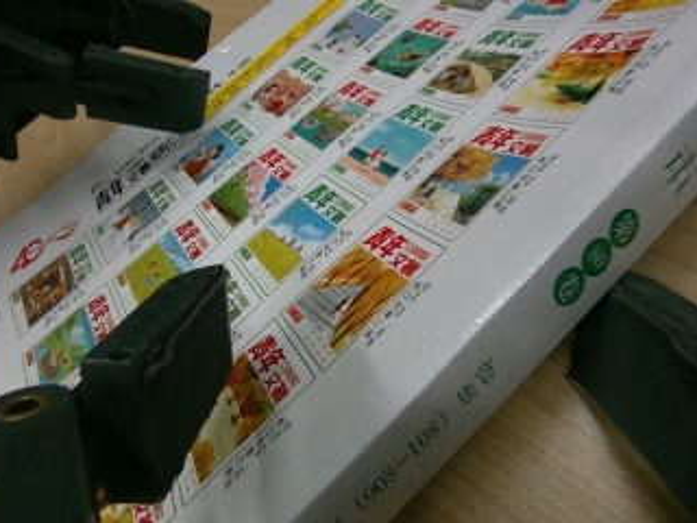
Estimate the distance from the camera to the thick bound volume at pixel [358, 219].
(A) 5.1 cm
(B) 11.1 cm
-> (B)
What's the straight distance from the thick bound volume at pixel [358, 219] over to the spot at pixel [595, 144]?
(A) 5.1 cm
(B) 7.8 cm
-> (A)
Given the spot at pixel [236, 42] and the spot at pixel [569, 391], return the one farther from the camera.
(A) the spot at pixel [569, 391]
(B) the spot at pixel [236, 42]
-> (B)
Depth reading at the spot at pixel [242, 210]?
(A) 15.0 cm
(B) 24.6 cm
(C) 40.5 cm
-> (A)
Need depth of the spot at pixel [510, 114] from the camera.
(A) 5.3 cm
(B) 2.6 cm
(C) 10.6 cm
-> (C)
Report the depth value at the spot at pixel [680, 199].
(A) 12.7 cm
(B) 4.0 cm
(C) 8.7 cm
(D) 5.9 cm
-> (C)
